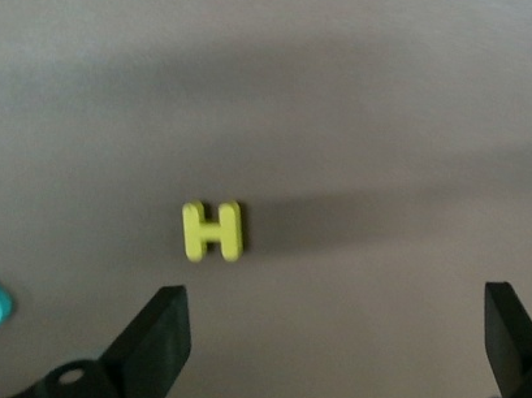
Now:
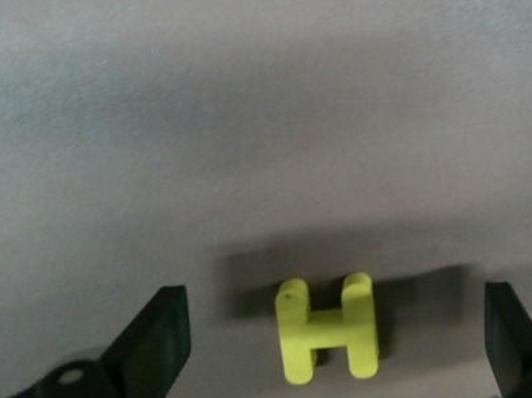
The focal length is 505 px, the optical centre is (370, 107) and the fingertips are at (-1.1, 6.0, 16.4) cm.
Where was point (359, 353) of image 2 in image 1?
[228, 246]
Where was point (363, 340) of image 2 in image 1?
[230, 238]
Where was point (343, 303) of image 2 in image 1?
[220, 215]
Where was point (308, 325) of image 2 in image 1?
[200, 226]
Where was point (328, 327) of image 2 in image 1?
[211, 228]
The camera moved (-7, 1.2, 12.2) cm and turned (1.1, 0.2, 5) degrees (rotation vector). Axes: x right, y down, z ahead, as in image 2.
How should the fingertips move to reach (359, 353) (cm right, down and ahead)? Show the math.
Same point in image 1: (228, 246)
Lens distortion: small
Without the rotation = (228, 246) rotated by (-1.1, -0.2, -5) degrees = (238, 269)
Shift in x = 238 - 359 = -121 px
Pixels from centre = 238 - 370 = -132 px
Depth = (focal length * move right - pixels from centre * move ahead) / shift = (505 * (-7) - (-132) * 12.2) / (-121) = (-3535 - (-1610.4)) / (-121) = -1924.6 / (-121) = 15.9 cm
Right of the camera = (x - centre x) * depth / focal length = (359 - 370) * 15.9 / 505 = -0.3 cm
Down from the camera = (y - centre y) * depth / focal length = (353 - 107) * 15.9 / 505 = 7.7 cm
Offset = (right, down, depth) - fingertips = (-0.3, 7.7, 15.9) - (-1.1, 6.0, 16.4) = (0.8, 1.7, -0.5) cm
If I closed now, would that point be between the fingertips? no
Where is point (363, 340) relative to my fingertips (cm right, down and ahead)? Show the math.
Same point in image 1: (230, 238)
Lens distortion: small
Without the rotation = (230, 238) rotated by (-1.1, -0.2, -5) degrees = (240, 260)
Shift in x = 240 - 363 = -123 px
Pixels from centre = 240 - 370 = -130 px
Depth = (focal length * move right - pixels from centre * move ahead) / shift = (505 * (-7) - (-130) * 12.2) / (-123) = (-3535 - (-1586)) / (-123) = -1949 / (-123) = 15.8 cm
Right of the camera = (x - centre x) * depth / focal length = (363 - 370) * 15.8 / 505 = -0.2 cm
Down from the camera = (y - centre y) * depth / focal length = (340 - 107) * 15.8 / 505 = 7.3 cm
Offset = (right, down, depth) - fingertips = (-0.2, 7.3, 15.8) - (-1.1, 6.0, 16.4) = (0.9, 1.3, -0.6) cm
If I closed now, would that point be between the fingertips? maybe
